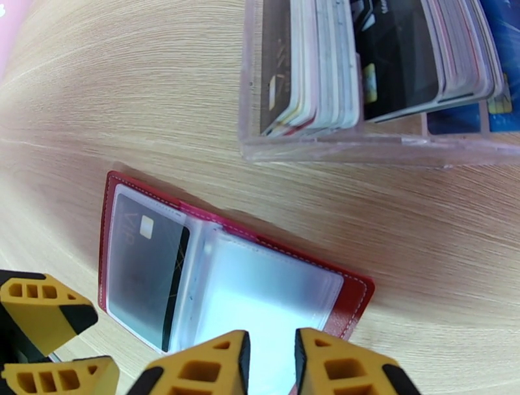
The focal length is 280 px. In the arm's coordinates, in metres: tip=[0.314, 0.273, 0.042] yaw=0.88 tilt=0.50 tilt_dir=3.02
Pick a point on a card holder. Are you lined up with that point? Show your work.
Card holder: at (186, 276)
Where the gripper would land: (291, 308)
Error right in the image ≈ -0.053 m
Error up in the image ≈ 0.011 m
Image right, in the arm's axes = (cos(yaw), sin(yaw)) = (cos(0.88), sin(0.88)) = (0.637, 0.771)
Image up, in the arm's axes = (-sin(yaw), cos(yaw)) = (-0.771, 0.637)
Move = error right × image right + error up × image up = -0.053 × (0.637, 0.771) + 0.011 × (-0.771, 0.637) = (-0.042, -0.034) m
Goal = tip + move = (0.314, 0.273) + (-0.042, -0.034) = (0.272, 0.239) m
Distance to move = √((-0.042)² + (-0.034)²) = 0.054 m
Lined up (within 0.02 m)? 0.054 ≥ 0.02, so no
